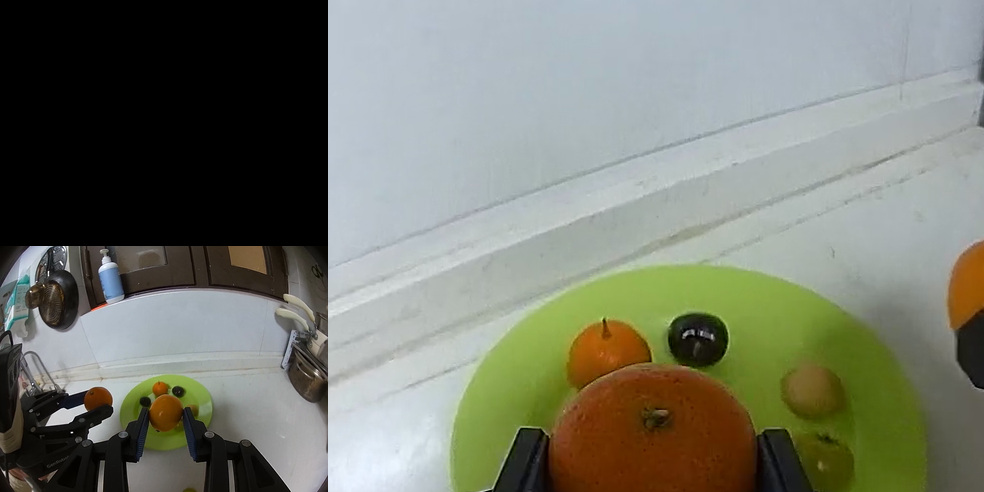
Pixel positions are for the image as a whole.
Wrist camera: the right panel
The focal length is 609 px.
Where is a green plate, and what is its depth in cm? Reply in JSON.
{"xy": [885, 438], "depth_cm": 25.7}
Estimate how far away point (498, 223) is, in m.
0.337
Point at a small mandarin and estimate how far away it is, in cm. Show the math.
Location: (607, 349)
Edges: (567, 364), (640, 335)
Size in the image = sqrt((640 - 567)**2 + (364 - 335)**2) = 79 px
True size ~ 3.7 cm
Distance = focal length * true size / size in the image = 609 * 3.7 / 79 = 28.5 cm
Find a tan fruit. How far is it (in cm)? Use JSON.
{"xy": [812, 389], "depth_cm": 27.0}
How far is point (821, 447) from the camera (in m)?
0.241
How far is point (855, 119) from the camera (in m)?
0.440
